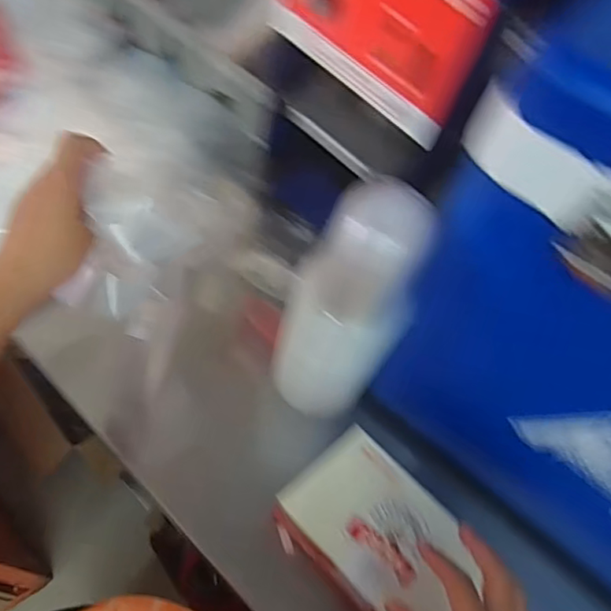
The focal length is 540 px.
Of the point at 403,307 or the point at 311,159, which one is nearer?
the point at 403,307

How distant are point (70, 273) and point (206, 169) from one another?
0.355 meters

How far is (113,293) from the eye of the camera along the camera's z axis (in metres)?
0.387

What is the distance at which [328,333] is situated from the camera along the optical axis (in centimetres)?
47.3

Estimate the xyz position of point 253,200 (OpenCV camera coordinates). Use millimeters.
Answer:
(-75, -132, 725)

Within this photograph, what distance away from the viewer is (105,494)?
3.897 ft

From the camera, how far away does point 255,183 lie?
72.9cm

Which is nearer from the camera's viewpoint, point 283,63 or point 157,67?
point 283,63

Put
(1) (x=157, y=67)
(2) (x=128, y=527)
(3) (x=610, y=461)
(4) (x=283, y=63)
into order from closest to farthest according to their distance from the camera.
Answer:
(3) (x=610, y=461) → (4) (x=283, y=63) → (1) (x=157, y=67) → (2) (x=128, y=527)

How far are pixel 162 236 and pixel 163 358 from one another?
16.2 cm

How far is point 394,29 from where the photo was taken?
49.8cm

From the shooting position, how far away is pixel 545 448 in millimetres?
442

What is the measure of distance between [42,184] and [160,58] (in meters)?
0.569

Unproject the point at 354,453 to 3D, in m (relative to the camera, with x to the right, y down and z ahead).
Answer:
(0.043, 0.142, 0.510)

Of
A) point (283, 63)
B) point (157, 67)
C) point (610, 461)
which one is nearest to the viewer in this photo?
point (610, 461)

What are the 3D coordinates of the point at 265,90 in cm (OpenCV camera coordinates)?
(-5.6, -25.4, 69.4)

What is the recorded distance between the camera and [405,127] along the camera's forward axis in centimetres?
53.2

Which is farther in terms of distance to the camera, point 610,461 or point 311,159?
point 311,159

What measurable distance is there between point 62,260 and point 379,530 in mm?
348

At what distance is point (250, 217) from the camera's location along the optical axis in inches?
27.11

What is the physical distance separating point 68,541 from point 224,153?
0.969m

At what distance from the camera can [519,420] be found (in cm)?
45.2

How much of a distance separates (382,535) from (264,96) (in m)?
0.520
